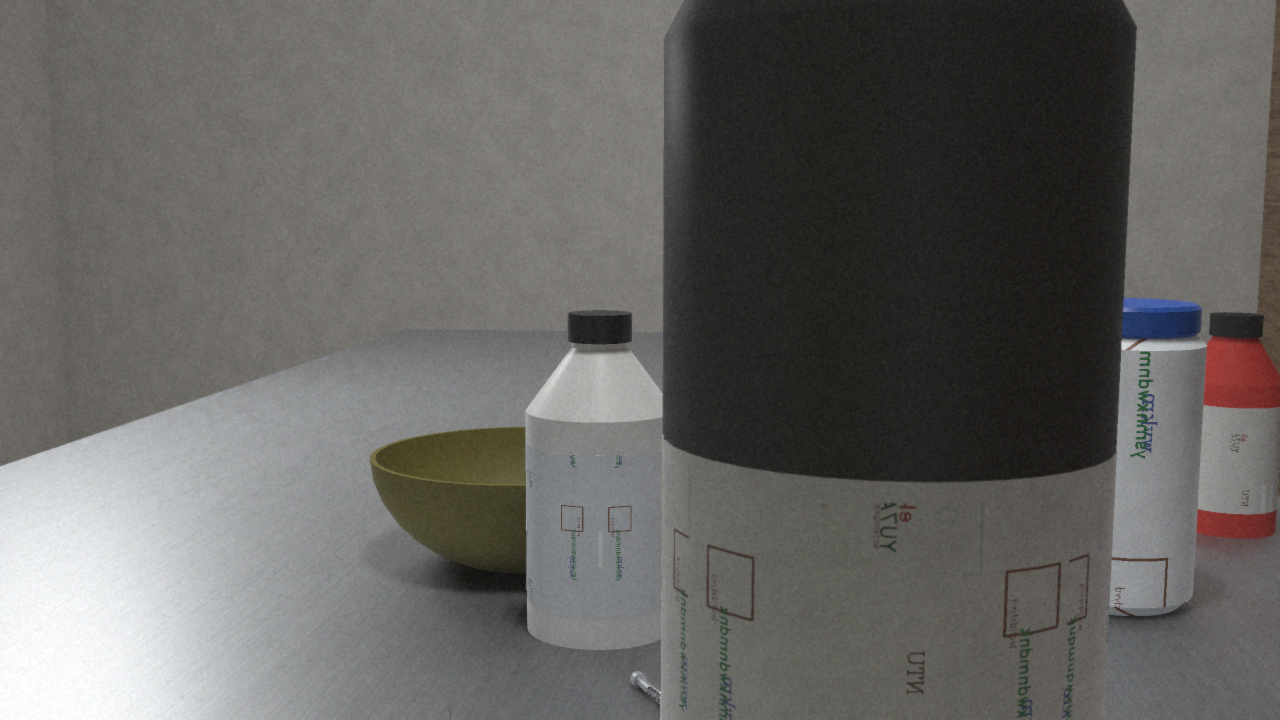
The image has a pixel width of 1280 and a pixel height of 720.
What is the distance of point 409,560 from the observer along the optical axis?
729mm

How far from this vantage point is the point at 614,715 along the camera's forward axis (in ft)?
1.676

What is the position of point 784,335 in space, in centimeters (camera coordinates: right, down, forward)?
(2.4, -0.4, 22.0)

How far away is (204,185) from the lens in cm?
355.8

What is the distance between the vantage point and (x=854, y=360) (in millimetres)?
215

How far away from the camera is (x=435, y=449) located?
0.790m

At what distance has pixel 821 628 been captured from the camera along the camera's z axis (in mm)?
222

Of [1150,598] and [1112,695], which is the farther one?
[1150,598]

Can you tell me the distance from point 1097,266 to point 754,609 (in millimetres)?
84

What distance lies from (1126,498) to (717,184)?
1.518 feet

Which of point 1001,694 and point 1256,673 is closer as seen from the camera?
point 1001,694

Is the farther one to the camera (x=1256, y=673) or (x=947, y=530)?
(x=1256, y=673)

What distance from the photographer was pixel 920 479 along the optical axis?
0.707ft

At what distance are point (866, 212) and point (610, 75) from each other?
9.783ft

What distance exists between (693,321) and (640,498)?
35.3 centimetres

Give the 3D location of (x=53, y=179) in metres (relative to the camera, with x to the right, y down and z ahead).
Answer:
(-1.687, -0.519, 3.732)

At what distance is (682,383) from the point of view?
0.241 m
